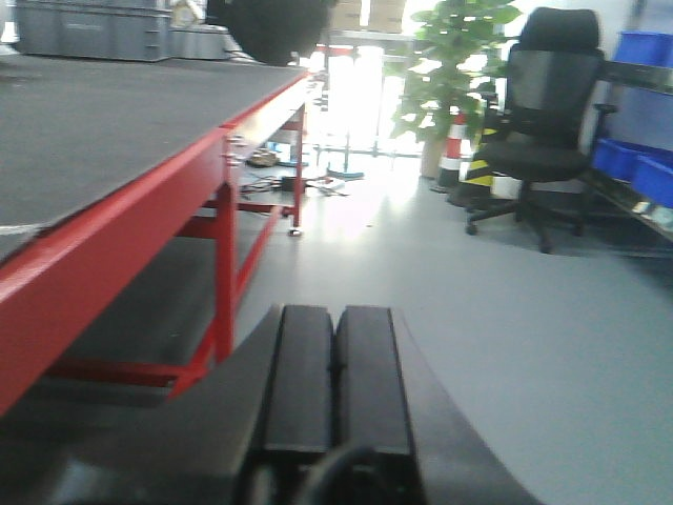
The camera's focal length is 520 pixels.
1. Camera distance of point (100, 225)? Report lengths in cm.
~50.0 centimeters
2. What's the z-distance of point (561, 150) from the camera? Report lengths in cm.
~270.5 centimeters
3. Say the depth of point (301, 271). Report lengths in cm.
~224.3 centimeters
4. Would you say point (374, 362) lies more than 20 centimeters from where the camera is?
no
